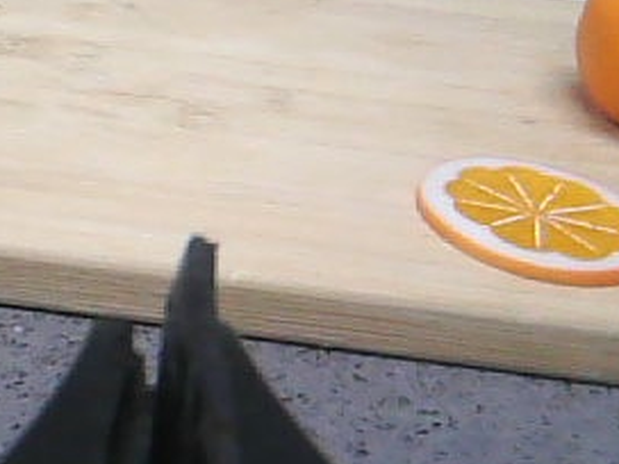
Query: Tell me if the point at (399, 1) is nearer to the camera than 20 cm. Answer yes or no.
Result: no
Query: Tell me if the point at (340, 189) is nearer to the camera than 15 cm. Answer yes or no.
Result: no
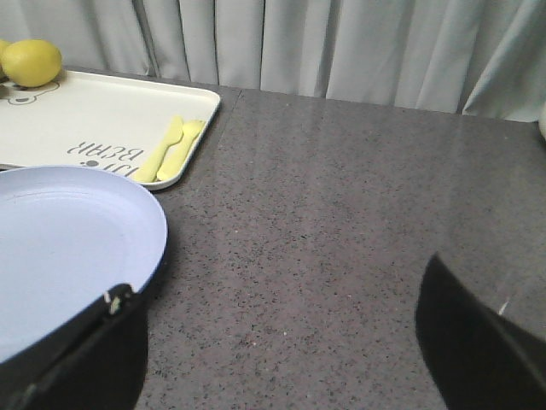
Query: Tell me if the point at (467, 107) is nearer to the camera than 50 cm. Answer yes or no.
Result: no
Query: Tell me if the point at (514, 185) is nearer to the camera than 93 cm. Answer yes or no.
Result: yes
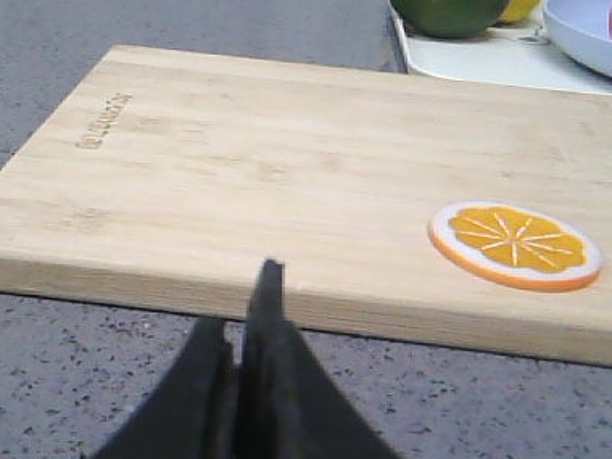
Query: Tell me if the point at (182, 203) is nearer to the camera than 70 cm. Answer yes or no.
Result: yes
Query: Tell me if the point at (582, 219) is nearer to the camera than 10 cm. Answer yes or no.
Result: no
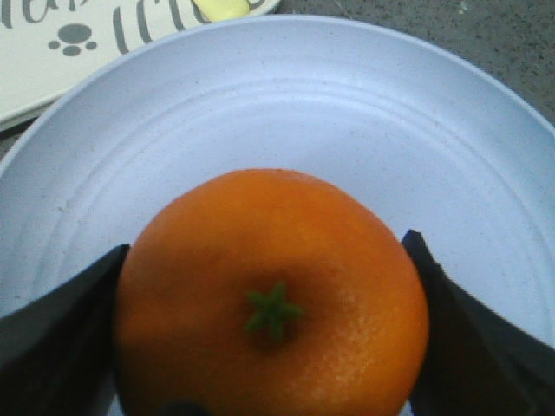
Query: Tell me if the point at (434, 278) is nearer to the camera than 4.1 cm. Answer yes or no.
Result: no
Query: Tell me if the point at (84, 400) is nearer to the camera than 17 cm. Answer yes or no.
Result: yes
